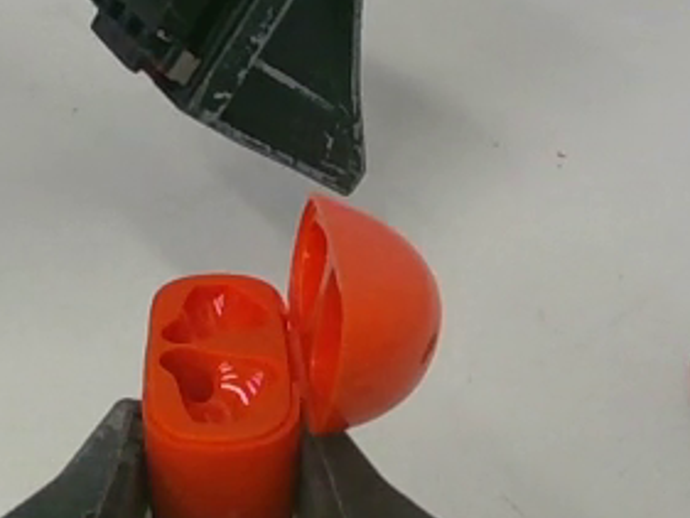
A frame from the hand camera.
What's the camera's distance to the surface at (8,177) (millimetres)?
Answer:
About 443 mm
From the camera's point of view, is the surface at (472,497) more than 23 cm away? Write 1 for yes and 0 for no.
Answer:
1
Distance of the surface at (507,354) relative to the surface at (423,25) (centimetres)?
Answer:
About 21.9 cm
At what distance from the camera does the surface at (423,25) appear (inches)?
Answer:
About 20.0 in
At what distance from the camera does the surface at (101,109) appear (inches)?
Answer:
About 18.7 in
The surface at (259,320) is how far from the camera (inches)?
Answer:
About 5.5 in
